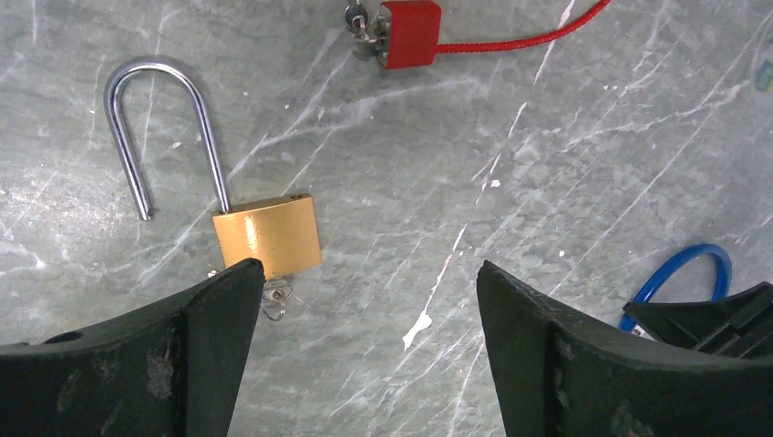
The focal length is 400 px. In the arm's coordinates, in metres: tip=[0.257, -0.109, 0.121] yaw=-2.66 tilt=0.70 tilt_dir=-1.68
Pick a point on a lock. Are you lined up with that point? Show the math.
Lock: at (264, 228)
Going straight down, the gripper lands at: (305, 201)
Offset right in the image ≈ -0.025 m
Offset up in the image ≈ -0.012 m
Image right, in the arm's axes = (cos(yaw), sin(yaw)) = (cos(-2.66), sin(-2.66)) = (-0.886, -0.463)
Image up, in the arm's axes = (-sin(yaw), cos(yaw)) = (0.463, -0.886)
Move = offset right * image right + offset up * image up = -0.025 * (-0.886, -0.463) + (-0.012) * (0.463, -0.886) = (0.017, 0.022) m
New position = tip + move = (0.257, -0.109) + (0.017, 0.022) = (0.274, -0.087) m
Distance to move = sqrt(0.017^2 + 0.022^2) = 0.028 m
Lined up (within 0.02 m)? 0.028 >= 0.02, so no
